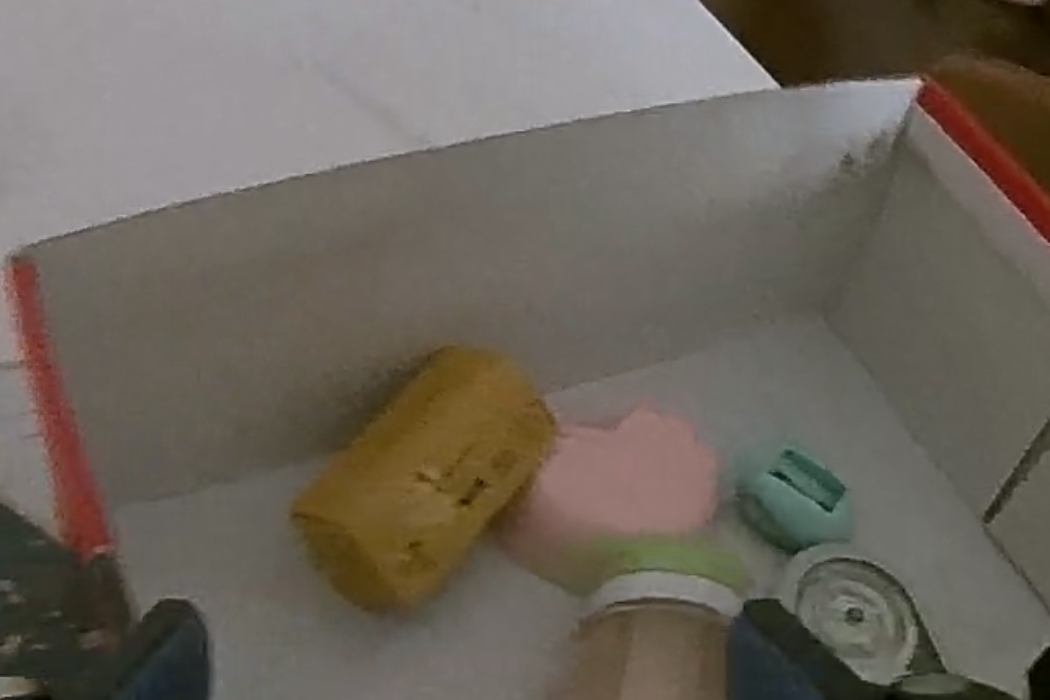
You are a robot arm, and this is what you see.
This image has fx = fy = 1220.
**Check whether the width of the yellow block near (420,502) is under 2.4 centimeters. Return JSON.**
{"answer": false}

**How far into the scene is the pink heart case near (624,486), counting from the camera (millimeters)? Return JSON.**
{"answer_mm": 345}

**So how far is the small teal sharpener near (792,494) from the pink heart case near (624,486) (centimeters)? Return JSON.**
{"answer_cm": 5.2}

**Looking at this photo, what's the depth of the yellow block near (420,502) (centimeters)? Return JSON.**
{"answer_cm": 31.5}

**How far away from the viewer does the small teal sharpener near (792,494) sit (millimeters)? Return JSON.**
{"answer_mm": 352}

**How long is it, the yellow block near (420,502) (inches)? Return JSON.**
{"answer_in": 3.1}

